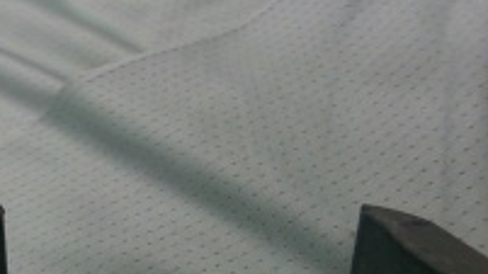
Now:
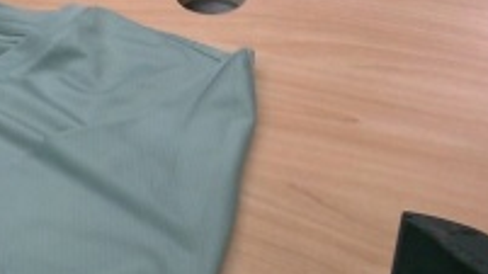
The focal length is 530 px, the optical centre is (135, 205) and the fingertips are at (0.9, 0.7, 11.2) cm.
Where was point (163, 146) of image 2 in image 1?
[299, 74]
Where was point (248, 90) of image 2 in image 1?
out of view
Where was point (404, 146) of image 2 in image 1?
out of view
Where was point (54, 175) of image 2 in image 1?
[87, 155]
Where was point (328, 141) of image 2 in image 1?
out of view
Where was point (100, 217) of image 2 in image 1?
[168, 228]
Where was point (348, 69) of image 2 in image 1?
out of view
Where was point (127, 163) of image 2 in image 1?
[226, 116]
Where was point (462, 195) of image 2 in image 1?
out of view
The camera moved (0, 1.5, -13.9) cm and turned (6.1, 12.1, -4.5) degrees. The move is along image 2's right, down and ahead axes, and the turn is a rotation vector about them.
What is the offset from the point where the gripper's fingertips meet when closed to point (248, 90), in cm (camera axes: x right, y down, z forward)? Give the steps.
In image 1: out of view, so can't triangulate
Depth ≈ 29.5 cm
Right of the camera = (x − centre x) × depth / focal length = (248 − 135) × 29.5 / 530 = 6.3 cm
Down from the camera = (y − centre y) × depth / focal length = (90 − 205) × 29.5 / 530 = -6.4 cm
Offset = (right, down, depth) − fingertips = (6.3, -6.4, 29.5) − (0.9, 0.7, 11.2) = (5.4, -7.1, 18.3) cm
Between the fingers? no
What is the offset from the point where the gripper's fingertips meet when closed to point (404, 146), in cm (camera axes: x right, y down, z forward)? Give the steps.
In image 1: out of view, so can't triangulate
Depth ≈ 27.6 cm
Right of the camera = (x − centre x) × depth / focal length = (404 − 135) × 27.6 / 530 = 14.0 cm
Down from the camera = (y − centre y) × depth / focal length = (146 − 205) × 27.6 / 530 = -3.1 cm
Offset = (right, down, depth) − fingertips = (14.0, -3.1, 27.6) − (0.9, 0.7, 11.2) = (13.1, -3.8, 16.4) cm
Between the fingers? no
